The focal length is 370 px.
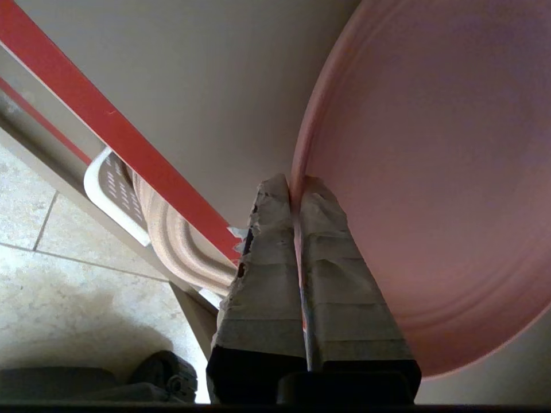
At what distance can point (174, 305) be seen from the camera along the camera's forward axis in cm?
68.1

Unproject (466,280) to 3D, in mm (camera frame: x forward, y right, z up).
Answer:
(214, 109, -42)

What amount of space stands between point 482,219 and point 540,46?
91 millimetres

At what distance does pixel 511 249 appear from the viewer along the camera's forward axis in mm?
216

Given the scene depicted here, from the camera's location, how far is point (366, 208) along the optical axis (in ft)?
0.619

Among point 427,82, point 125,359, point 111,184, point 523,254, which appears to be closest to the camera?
point 427,82

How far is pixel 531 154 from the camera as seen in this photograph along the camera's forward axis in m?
0.209

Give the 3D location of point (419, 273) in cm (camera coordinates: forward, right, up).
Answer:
(20.9, 8.0, -3.8)

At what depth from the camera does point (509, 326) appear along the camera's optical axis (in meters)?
0.199

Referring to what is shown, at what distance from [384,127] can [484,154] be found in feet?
0.227

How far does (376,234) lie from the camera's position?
0.195 m

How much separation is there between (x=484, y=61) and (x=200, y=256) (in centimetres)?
19.1

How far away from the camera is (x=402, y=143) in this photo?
18.6 centimetres

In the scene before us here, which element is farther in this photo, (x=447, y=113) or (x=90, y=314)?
(x=90, y=314)

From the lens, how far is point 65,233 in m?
0.555

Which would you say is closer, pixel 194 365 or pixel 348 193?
pixel 348 193

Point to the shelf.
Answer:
(193, 102)

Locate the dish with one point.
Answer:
(468, 172)

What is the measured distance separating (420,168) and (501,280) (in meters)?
0.083
